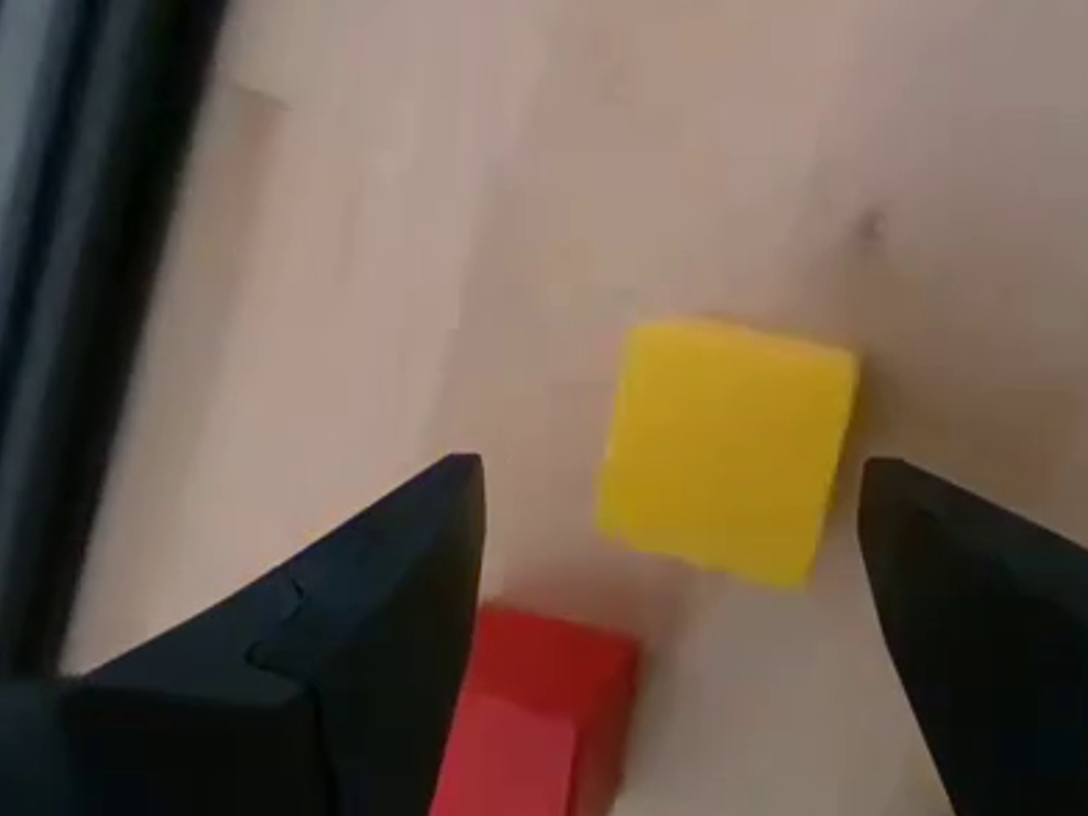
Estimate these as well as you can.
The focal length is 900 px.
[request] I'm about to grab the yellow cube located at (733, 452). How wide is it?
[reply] 3 cm
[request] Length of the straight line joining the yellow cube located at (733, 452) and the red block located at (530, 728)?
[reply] About 5 cm.
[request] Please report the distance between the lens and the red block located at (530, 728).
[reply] That's 13 cm.
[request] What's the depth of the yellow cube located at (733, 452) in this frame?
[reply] The camera is 11 cm from the yellow cube located at (733, 452).
